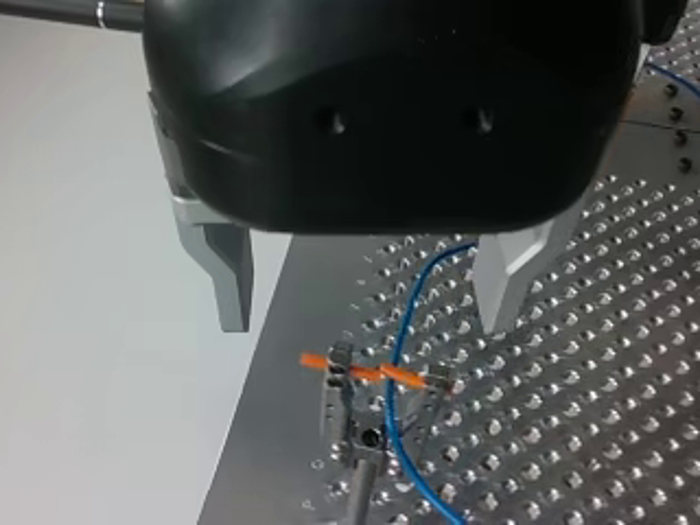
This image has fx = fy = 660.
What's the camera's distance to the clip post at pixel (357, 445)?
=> 20.6 cm
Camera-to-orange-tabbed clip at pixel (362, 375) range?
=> 17.7 cm
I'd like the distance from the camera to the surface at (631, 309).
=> 40.3 cm
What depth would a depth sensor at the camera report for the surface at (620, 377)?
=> 37.2 cm
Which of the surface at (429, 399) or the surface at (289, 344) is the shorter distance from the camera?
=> the surface at (429, 399)
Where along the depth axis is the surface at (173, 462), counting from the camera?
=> 32.7 cm
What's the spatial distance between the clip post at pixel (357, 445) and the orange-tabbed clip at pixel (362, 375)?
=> 3.9 cm
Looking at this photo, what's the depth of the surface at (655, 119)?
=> 52.3 cm
